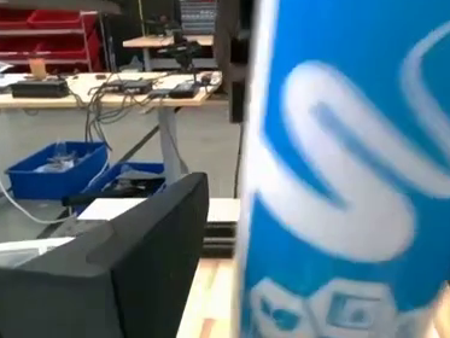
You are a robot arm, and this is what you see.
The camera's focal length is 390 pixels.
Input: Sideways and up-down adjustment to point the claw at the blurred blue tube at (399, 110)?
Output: Right 0.006 m / up 0.039 m
